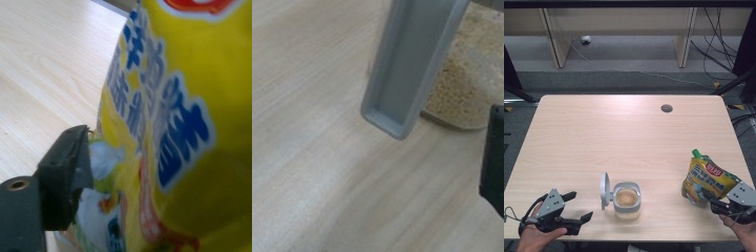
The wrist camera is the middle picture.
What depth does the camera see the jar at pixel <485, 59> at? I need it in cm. 16.7 cm.
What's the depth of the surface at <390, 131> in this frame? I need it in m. 0.157 m.
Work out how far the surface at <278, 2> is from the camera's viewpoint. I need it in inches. 9.2 in.
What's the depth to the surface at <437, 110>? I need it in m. 0.191 m.
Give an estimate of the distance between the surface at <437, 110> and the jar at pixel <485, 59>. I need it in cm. 3.4 cm.
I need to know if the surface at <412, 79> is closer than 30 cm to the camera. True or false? True.
